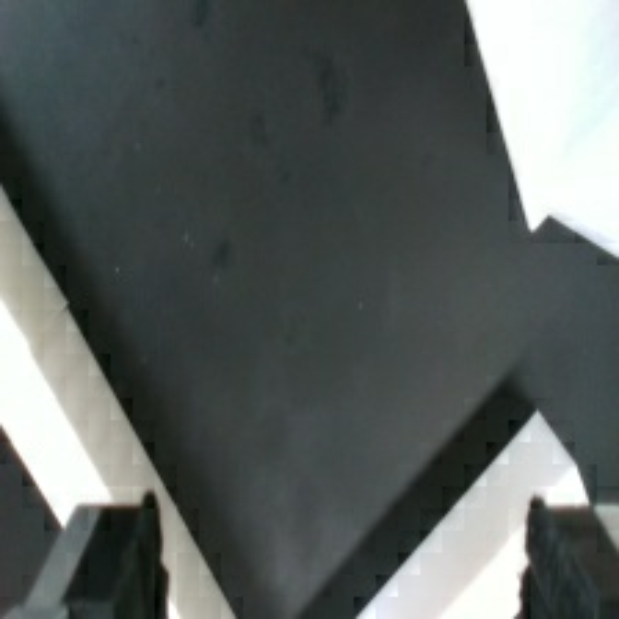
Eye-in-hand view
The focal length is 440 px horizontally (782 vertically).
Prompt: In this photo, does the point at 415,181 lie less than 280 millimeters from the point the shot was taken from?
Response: yes

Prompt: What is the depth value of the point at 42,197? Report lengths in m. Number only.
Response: 0.181

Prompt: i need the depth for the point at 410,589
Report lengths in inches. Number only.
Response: 8.1

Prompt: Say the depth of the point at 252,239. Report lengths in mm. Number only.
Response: 188

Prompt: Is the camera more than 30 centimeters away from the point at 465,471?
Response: no

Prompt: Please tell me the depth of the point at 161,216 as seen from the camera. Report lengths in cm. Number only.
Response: 18.5

